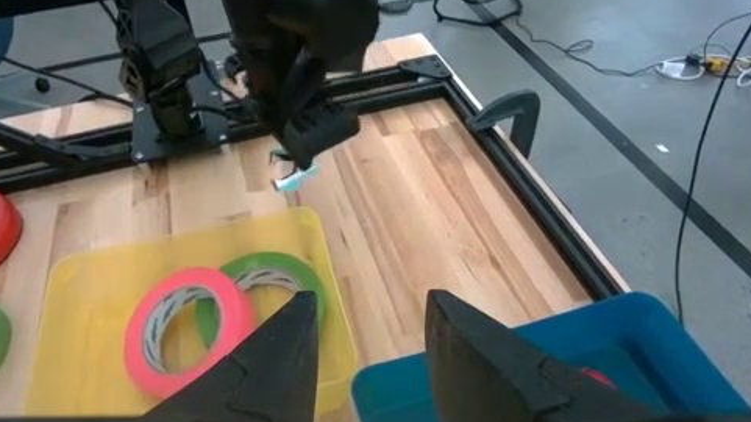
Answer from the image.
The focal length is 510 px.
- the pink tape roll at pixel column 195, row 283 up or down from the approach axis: down
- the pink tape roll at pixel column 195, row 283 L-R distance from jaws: left: 0.131 meters
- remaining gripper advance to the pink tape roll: 0.315 meters
